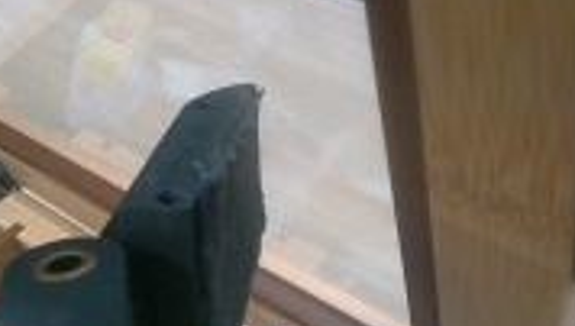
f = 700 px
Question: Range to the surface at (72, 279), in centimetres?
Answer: 6.8 centimetres.

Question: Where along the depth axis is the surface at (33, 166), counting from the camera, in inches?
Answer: 8.1 inches.

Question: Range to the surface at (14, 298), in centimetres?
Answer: 6.6 centimetres.

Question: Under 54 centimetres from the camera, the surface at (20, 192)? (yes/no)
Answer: Yes.

